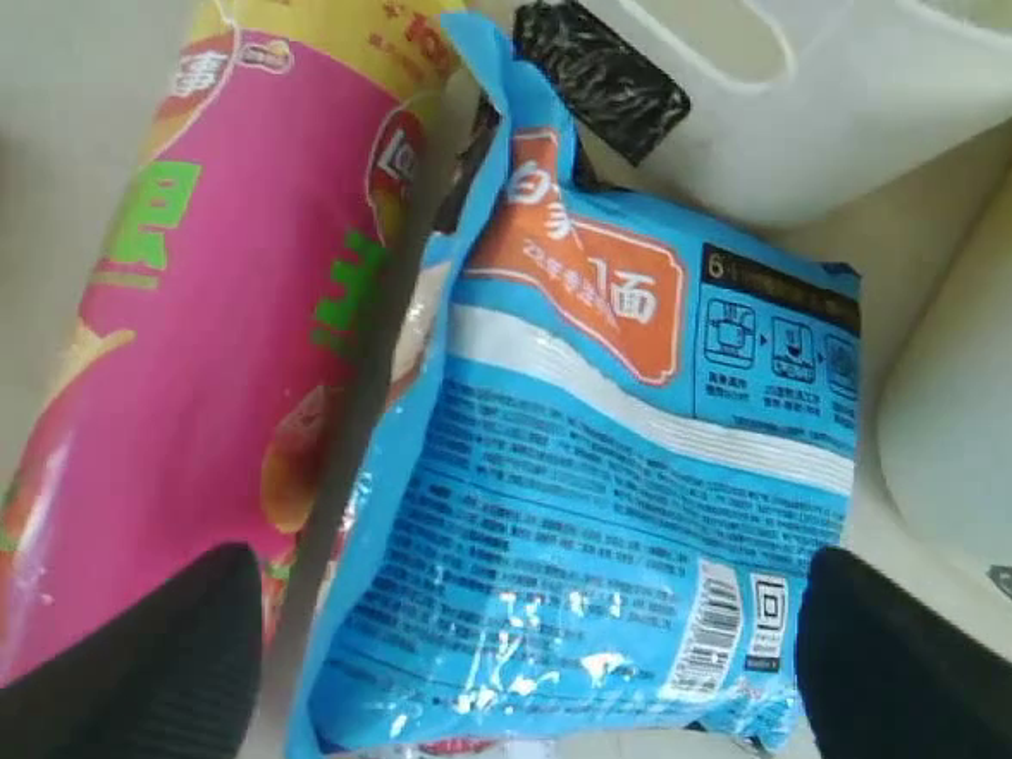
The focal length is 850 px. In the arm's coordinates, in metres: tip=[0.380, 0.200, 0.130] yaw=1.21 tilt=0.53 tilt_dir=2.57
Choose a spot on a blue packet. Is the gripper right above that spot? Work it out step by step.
Blue packet: at (606, 474)
Where the gripper would land: (516, 580)
Error right in the image ≈ 0.019 m
Error up in the image ≈ 0.021 m
Image right, in the arm's axes = (cos(yaw), sin(yaw)) = (cos(1.21), sin(1.21)) = (0.353, 0.936)
Image up, in the arm's axes = (-sin(yaw), cos(yaw)) = (-0.936, 0.353)
Move = error right · image right + error up · image up = 0.019 · (0.353, 0.936) + 0.021 · (-0.936, 0.353) = (-0.013, 0.025) m
Target = tip + move = (0.380, 0.200) + (-0.013, 0.025) = (0.367, 0.225) m
Length of the move = √((-0.013)² + 0.025²) = 0.028 m
Lined up (within 0.02 m)? 0.028 ≥ 0.02, so no
